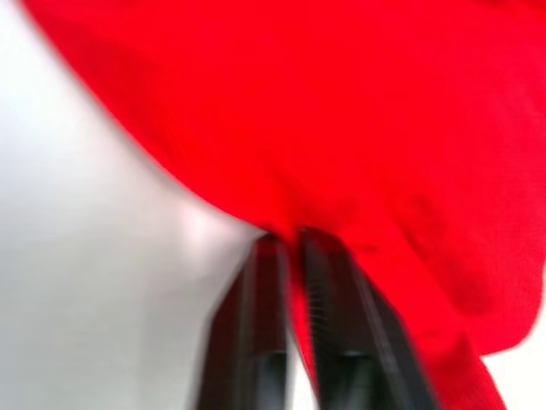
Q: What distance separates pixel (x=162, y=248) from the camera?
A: 9.0 centimetres from the camera.
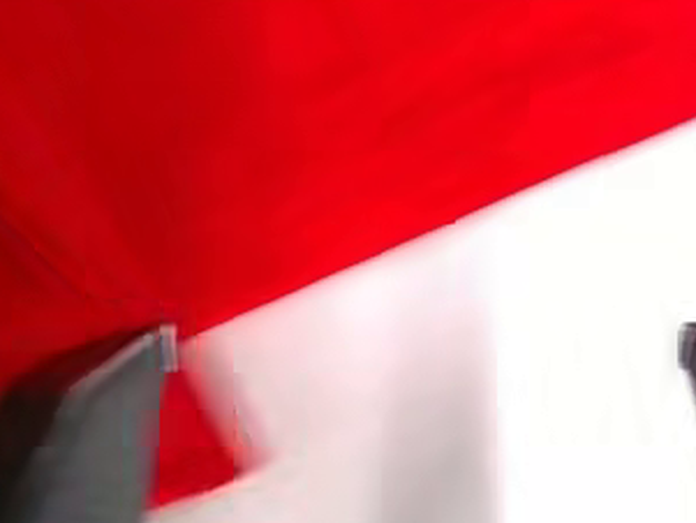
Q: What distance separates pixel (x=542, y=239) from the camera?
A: 13.7 centimetres from the camera.
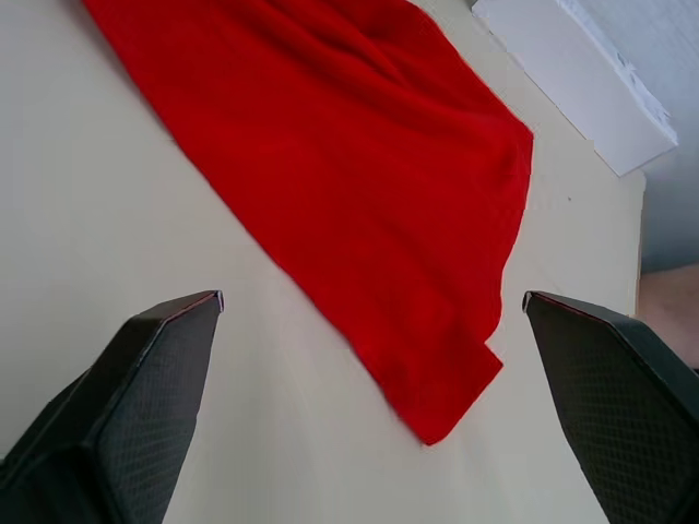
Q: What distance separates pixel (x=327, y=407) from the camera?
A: 14.3 centimetres from the camera.
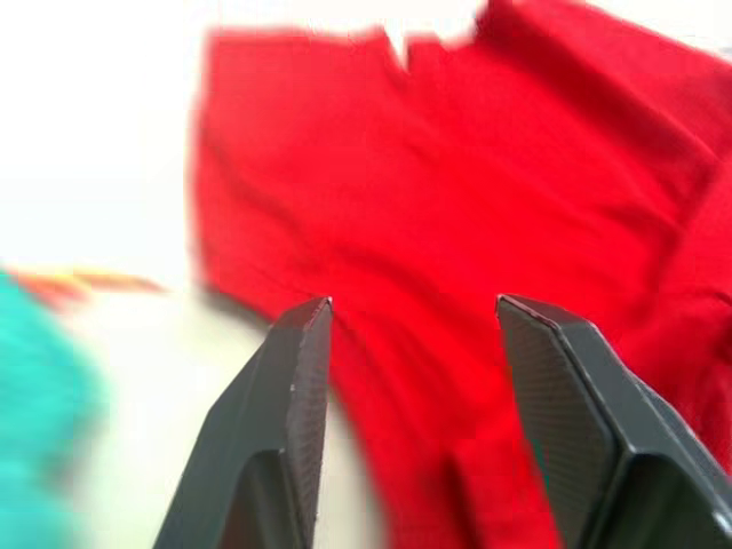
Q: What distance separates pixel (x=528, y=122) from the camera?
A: 26.7 centimetres from the camera.
